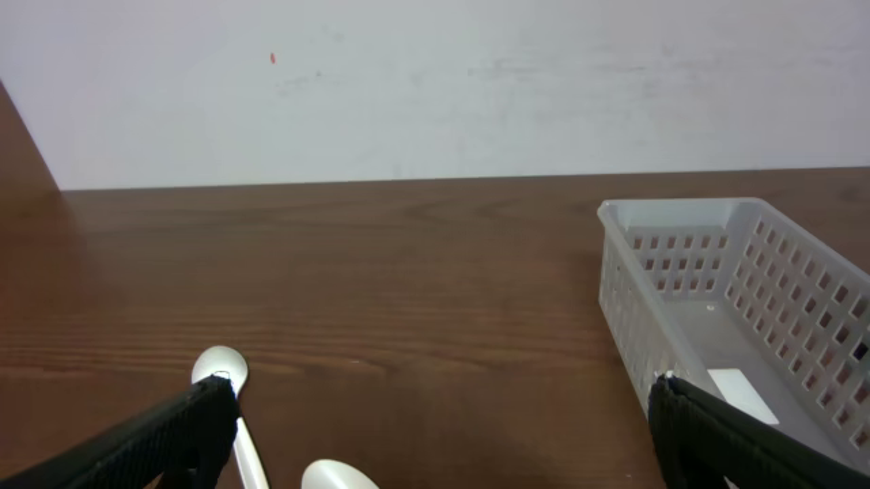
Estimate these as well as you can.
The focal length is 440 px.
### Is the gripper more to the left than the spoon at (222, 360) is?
no

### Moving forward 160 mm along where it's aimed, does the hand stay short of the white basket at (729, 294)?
yes

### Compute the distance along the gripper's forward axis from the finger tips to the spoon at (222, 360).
About 0.188 m.

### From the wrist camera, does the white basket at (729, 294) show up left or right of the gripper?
From what I can see, right.

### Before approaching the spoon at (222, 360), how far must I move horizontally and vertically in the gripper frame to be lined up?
To center the spoon at (222, 360) on the tool axis, the gripper moves 0.163 m to the left and 0.152 m down.

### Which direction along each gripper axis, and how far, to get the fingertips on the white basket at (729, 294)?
Move 0.238 m to the right, 0.122 m down and 0.235 m forward.

